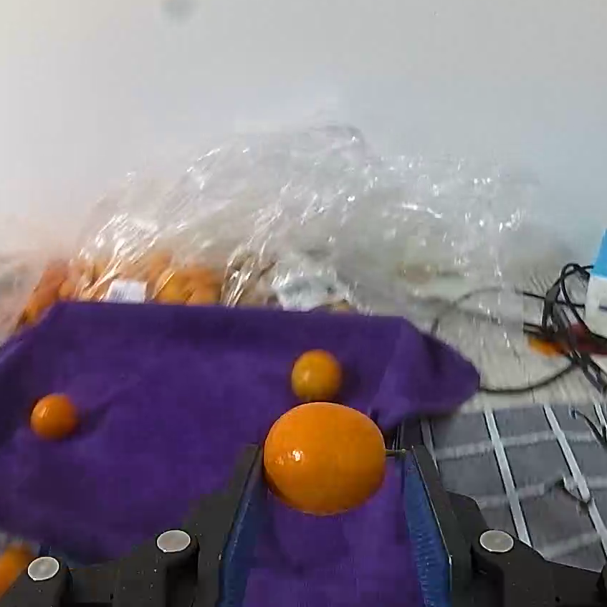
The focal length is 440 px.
Estimate how far the purple towel at pixel (154,431) lies from the smaller orange at pixel (325,438) in the physical scene. 21.2 cm
From where the camera stands, is the smaller orange or the purple towel closer? the smaller orange
Planning a pinch grasp on the smaller orange: how wide is it? 3.1 cm
